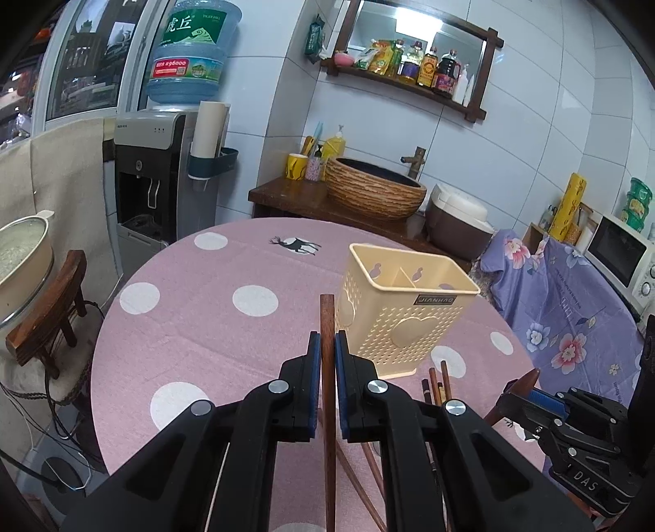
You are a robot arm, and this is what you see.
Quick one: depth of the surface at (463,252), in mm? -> 727 mm
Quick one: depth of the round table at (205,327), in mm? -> 298 mm
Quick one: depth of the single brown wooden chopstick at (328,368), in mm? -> 113 mm
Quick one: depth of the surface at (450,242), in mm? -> 720 mm
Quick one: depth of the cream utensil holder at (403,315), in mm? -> 225 mm
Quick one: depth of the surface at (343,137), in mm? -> 1044 mm
